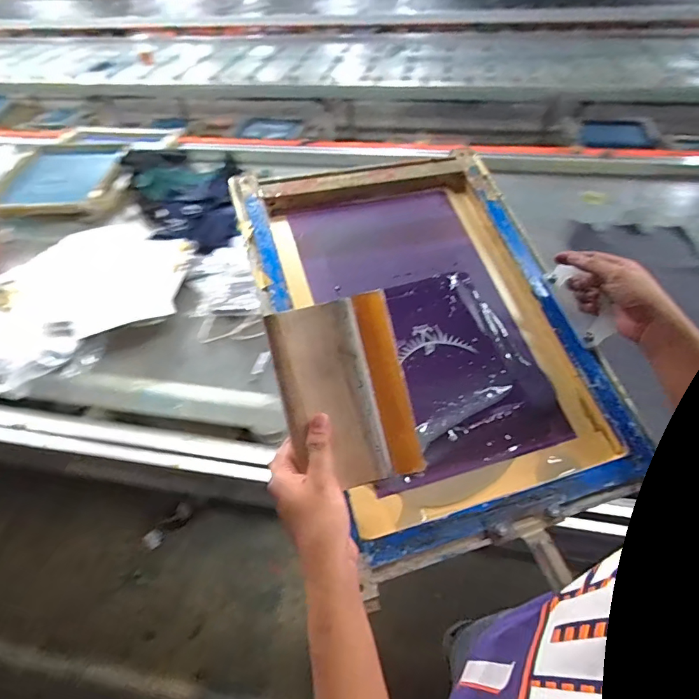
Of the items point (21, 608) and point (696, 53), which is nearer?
point (21, 608)

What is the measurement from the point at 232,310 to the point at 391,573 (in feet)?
2.745

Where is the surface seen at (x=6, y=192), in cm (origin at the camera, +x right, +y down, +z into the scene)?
(-122.5, -56.0, 163.4)

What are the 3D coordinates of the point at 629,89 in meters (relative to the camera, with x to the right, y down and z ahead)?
(1.258, -1.166, 2.054)

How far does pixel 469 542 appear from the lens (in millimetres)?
450

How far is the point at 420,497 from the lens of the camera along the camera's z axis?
0.489 metres

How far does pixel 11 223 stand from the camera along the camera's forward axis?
4.782 ft

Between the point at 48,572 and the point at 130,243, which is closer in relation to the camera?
the point at 130,243

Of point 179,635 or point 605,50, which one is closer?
point 179,635

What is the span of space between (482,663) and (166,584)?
4.205ft

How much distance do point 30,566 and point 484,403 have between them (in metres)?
1.614

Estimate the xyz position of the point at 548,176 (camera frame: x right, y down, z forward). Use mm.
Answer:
(670, -583, 1544)

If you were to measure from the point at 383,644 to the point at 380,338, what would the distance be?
1.052 metres

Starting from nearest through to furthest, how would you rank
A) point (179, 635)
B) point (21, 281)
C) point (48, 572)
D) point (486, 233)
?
point (486, 233)
point (21, 281)
point (179, 635)
point (48, 572)

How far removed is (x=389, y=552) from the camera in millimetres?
439

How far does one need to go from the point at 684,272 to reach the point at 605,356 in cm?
78.5

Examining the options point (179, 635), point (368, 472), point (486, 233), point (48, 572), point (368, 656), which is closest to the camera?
point (368, 656)

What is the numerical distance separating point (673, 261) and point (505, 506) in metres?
1.030

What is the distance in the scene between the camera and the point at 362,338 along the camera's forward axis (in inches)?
17.76

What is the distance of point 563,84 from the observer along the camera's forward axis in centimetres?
208.9

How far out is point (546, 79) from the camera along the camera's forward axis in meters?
2.180

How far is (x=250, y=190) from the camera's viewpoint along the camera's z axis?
647mm

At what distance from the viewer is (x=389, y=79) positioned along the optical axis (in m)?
2.201
